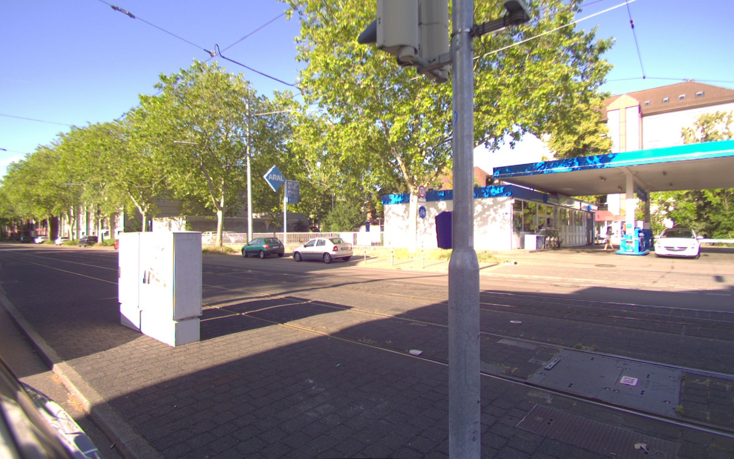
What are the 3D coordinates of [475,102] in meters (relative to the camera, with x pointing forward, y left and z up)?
(1.92, -0.57, 0.61)

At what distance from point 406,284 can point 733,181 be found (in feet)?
92.2

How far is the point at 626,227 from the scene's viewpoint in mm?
47225

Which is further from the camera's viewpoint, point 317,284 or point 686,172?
point 686,172

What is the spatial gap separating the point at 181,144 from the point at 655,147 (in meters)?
27.7

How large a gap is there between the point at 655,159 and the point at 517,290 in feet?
45.9

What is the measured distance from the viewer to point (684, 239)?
18649 millimetres

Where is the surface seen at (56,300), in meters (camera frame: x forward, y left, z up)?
(8.40, 6.71, -1.54)

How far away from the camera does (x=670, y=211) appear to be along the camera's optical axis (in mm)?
40112

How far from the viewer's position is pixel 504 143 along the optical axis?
20.9 meters

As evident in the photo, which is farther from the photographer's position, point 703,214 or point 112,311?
point 703,214

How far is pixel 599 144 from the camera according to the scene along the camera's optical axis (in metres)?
47.7

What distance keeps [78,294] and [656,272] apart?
17933 millimetres

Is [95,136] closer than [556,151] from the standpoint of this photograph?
Yes

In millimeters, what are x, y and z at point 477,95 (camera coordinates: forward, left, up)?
(1906, -580, 644)

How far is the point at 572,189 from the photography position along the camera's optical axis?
1143 inches

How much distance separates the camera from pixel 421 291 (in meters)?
9.04

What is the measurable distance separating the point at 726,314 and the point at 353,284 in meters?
7.45

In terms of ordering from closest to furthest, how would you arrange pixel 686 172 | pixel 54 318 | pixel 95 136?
pixel 54 318, pixel 686 172, pixel 95 136

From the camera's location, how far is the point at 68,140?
167 feet

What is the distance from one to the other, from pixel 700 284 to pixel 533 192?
15.0m

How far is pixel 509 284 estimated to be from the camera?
1113cm

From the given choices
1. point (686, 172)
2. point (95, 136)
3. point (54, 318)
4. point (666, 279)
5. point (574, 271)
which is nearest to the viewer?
point (54, 318)
